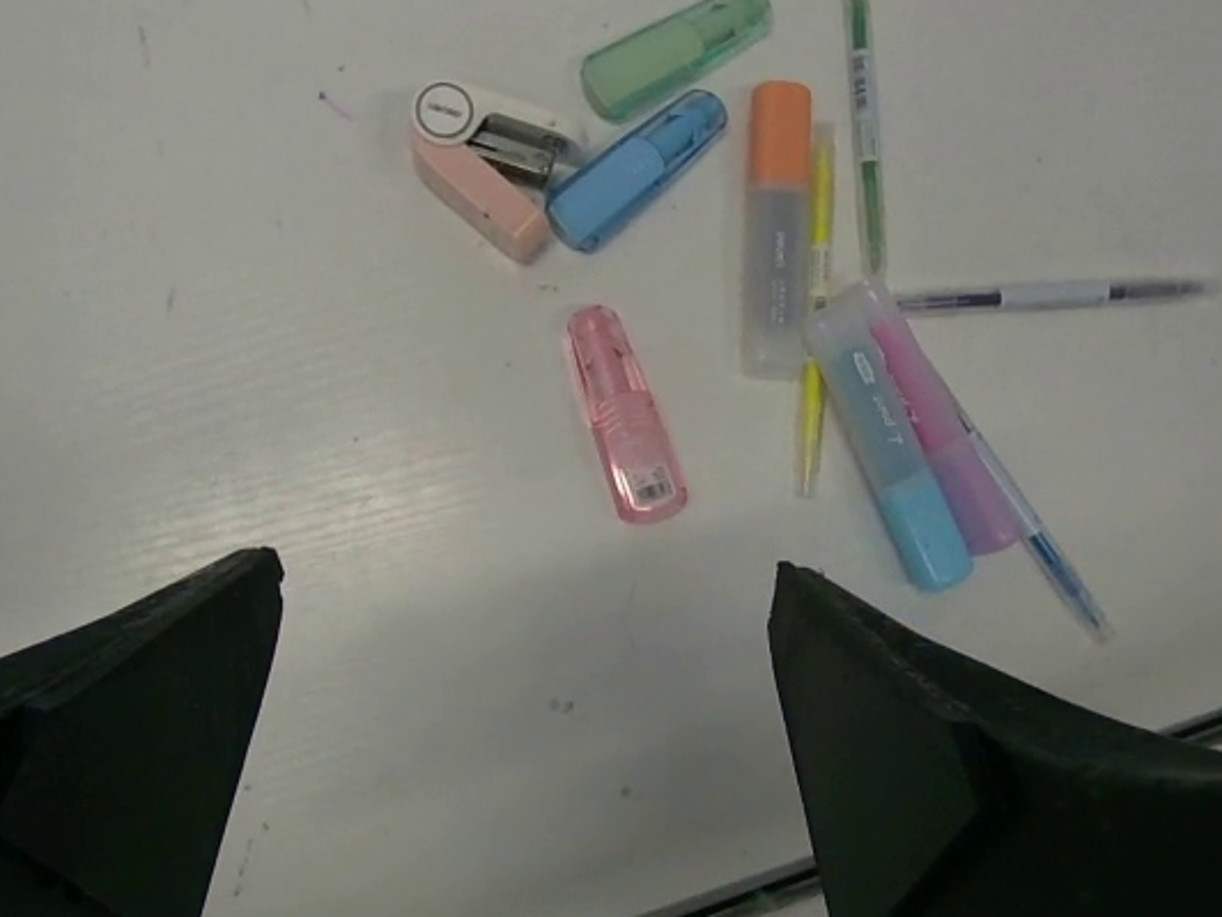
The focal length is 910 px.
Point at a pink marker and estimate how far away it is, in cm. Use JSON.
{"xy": [625, 412], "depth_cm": 33.8}
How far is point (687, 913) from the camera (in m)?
0.34
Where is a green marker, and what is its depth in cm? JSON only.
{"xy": [676, 49], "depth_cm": 35.4}
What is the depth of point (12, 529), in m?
0.32
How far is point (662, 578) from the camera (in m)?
0.35
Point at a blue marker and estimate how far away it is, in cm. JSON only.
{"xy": [637, 166], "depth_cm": 34.7}
